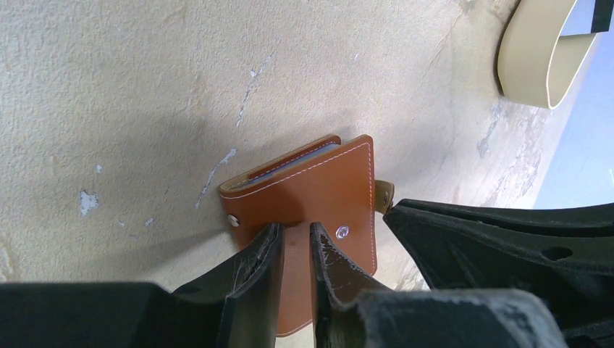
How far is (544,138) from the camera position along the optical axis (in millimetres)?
483

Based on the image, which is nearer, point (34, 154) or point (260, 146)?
point (34, 154)

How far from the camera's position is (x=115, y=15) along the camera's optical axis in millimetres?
95

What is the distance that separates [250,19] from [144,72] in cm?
4.6

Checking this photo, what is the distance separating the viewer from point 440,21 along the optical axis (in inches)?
8.06

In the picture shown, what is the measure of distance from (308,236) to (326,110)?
67 mm

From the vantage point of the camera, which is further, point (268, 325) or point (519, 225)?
point (519, 225)

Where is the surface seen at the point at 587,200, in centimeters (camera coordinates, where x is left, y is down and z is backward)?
(-49.3, 4.2, -54.9)

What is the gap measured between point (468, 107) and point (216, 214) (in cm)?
23.7

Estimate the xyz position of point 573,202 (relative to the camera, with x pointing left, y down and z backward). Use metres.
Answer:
(-0.480, 0.047, -0.564)

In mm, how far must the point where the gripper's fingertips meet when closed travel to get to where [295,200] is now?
14

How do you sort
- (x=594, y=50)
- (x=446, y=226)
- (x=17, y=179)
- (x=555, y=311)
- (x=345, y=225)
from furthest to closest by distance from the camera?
1. (x=594, y=50)
2. (x=345, y=225)
3. (x=446, y=226)
4. (x=555, y=311)
5. (x=17, y=179)

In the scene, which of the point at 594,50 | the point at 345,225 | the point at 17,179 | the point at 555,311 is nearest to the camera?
the point at 17,179

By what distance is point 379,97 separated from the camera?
0.623ft

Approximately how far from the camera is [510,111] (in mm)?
346

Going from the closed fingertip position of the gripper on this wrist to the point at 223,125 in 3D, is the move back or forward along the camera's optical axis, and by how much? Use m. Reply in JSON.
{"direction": "back", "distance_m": 0.018}

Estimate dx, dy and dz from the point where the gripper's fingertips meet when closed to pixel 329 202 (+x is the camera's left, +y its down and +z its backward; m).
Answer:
(-0.017, -0.012, -0.012)

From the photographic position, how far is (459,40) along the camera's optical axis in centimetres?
22.8

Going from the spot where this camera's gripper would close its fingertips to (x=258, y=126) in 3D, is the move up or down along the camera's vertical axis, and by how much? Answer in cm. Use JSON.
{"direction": "up", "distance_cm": 4.8}

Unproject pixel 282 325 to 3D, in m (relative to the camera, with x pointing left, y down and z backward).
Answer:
(0.016, 0.084, -0.176)

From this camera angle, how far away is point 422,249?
0.165m

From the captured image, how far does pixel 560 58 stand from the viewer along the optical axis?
311 millimetres

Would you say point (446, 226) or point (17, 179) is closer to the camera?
point (17, 179)

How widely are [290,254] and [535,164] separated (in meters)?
0.508

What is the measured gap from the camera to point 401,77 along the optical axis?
19.8cm

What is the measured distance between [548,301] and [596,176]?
581 mm

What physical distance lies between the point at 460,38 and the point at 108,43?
0.226 meters
